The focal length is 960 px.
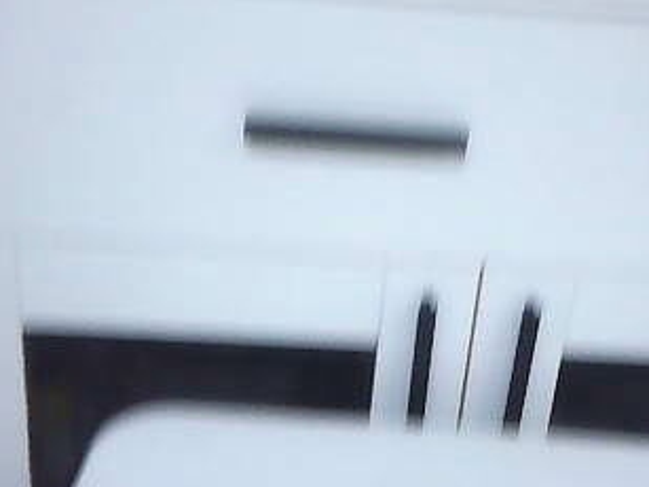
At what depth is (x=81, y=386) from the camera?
0.74m

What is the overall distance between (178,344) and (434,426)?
20.8 centimetres

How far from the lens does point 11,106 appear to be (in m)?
0.64

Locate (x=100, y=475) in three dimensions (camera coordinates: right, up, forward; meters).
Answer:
(-0.144, -0.149, 0.638)

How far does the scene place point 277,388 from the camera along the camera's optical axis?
738 mm

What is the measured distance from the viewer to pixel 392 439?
68.9 cm

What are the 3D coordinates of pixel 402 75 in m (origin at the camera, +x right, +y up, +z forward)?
(0.051, 0.111, 0.625)

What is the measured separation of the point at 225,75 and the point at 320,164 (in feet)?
0.29

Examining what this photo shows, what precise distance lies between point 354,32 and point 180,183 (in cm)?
15.8

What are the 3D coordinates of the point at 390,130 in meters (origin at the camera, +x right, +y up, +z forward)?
(0.044, 0.076, 0.638)

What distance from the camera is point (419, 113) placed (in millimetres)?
637

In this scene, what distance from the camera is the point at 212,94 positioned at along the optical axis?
63.2cm

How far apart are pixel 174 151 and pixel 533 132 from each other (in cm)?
24.3

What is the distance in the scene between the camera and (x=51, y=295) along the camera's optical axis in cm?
70.0

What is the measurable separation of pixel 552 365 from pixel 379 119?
0.24 m

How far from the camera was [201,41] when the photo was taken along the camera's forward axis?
617 mm

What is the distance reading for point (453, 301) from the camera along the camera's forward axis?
70.2 centimetres

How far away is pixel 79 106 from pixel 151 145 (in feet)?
0.17
